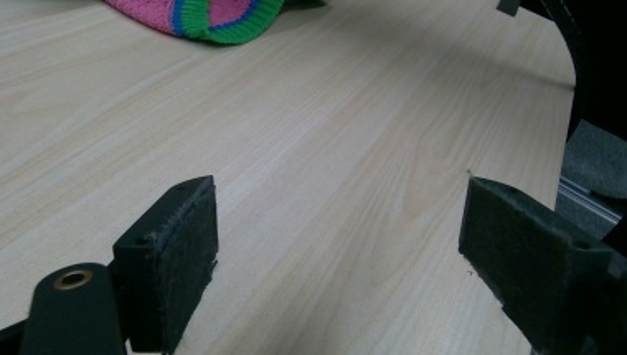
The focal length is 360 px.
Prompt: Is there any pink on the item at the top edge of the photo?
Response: Yes, part of it is pink.

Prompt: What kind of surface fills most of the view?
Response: A light wood-grain tabletop

Prompt: How far into the scene is the knit located at (231, 7), counting from the camera? (in cm) A rough figure will do.
Response: about 26 centimetres

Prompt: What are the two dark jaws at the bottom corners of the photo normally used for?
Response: They are used for gripping and picking up objects.

Prompt: Is the surface at (137, 245) farther from the camera than the surface at (136, 48), or is it the other way around?
Response: the surface at (136, 48)

Prompt: For the log: distance between the surface at (136, 48) and the knit located at (231, 7)? (in cm) A rough figure will do.
Response: about 8 centimetres

